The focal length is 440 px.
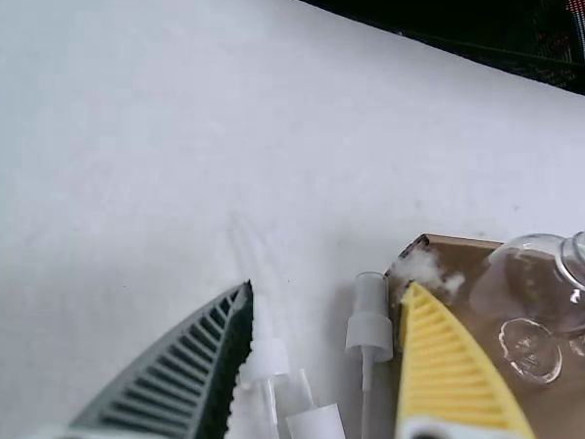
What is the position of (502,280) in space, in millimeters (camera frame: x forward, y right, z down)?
(173, 81, 24)

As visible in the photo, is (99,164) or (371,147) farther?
(371,147)

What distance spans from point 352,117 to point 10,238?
0.715 feet

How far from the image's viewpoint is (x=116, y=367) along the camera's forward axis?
0.19 meters

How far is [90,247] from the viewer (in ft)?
0.70

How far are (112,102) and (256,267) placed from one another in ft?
0.45

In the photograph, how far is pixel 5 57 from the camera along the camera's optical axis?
268 mm

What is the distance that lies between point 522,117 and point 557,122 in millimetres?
31

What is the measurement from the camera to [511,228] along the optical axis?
0.937ft

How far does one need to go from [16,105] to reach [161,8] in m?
0.13

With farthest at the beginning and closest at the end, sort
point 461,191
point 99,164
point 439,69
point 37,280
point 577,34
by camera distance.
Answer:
point 577,34
point 439,69
point 461,191
point 99,164
point 37,280

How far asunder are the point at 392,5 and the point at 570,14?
0.658 feet

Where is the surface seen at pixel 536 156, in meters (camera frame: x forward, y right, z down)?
(0.331, 0.181, -0.047)

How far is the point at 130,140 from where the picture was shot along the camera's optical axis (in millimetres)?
256

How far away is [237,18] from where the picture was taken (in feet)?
1.12

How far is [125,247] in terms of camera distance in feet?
0.72

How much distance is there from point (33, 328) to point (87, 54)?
18.2 centimetres

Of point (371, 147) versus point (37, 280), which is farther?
point (371, 147)

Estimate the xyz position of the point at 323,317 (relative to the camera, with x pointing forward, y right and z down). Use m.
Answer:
(0.223, 0.016, 0.050)

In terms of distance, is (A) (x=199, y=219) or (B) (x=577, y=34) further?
(B) (x=577, y=34)

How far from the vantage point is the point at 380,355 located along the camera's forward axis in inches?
7.88

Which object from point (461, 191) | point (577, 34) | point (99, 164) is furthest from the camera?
point (577, 34)

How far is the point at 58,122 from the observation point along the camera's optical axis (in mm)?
250
